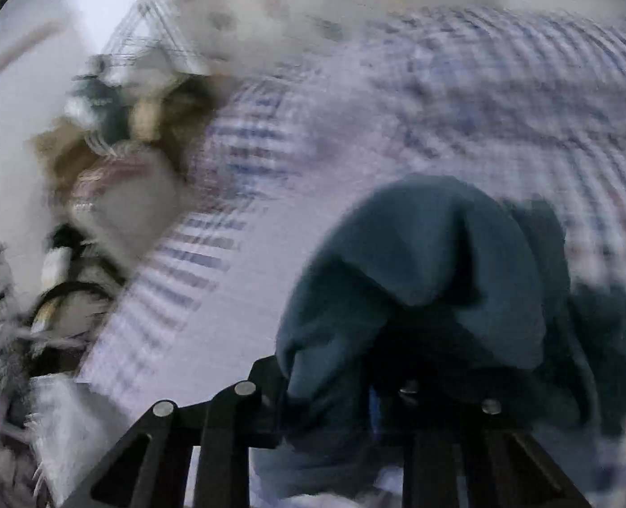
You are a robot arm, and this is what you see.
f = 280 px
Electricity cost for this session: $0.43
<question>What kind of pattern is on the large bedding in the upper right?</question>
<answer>Blue and white checks</answer>
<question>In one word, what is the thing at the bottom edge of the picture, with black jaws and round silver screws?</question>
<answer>Gripper</answer>
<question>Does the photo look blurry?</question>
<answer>Yes, the photo looks blurry.</answer>
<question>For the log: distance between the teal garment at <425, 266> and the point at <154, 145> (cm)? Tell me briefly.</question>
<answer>Somewhere around 122.5 centimetres.</answer>
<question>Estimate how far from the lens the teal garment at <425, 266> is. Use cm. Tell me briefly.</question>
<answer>Depth: 7.2 centimetres.</answer>
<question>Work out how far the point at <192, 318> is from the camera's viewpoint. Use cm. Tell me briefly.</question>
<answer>41.1 centimetres or so.</answer>
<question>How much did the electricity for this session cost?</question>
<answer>The electricity for this session cost $0.43.</answer>
